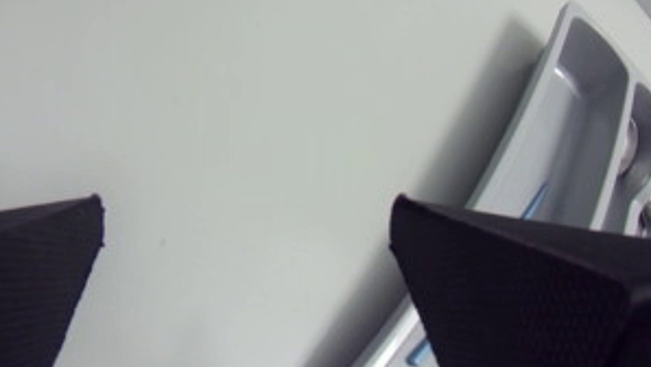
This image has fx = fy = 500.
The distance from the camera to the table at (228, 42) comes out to 29.6 centimetres.
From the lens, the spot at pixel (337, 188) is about 29.1 centimetres away.
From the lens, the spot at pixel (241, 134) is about 27.9 centimetres away.
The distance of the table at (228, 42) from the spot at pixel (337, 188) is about 11.3 centimetres.
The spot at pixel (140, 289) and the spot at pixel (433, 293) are 17.9 centimetres apart.
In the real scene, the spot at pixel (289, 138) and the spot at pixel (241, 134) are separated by 2.9 centimetres, point to point.
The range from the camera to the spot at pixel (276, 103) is 29.4 centimetres.
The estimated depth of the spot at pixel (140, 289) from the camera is 23.0 centimetres.
